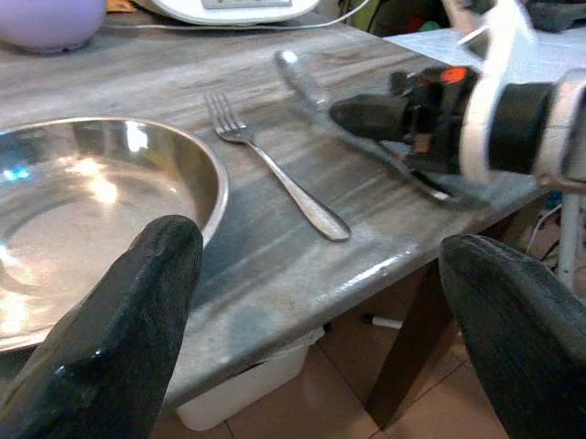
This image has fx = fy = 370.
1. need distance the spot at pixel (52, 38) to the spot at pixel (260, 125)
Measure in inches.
10
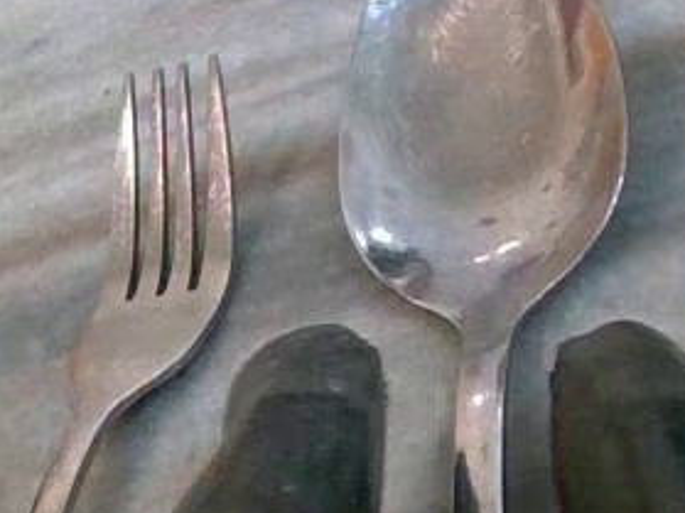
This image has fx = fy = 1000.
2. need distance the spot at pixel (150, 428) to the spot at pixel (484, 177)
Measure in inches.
2
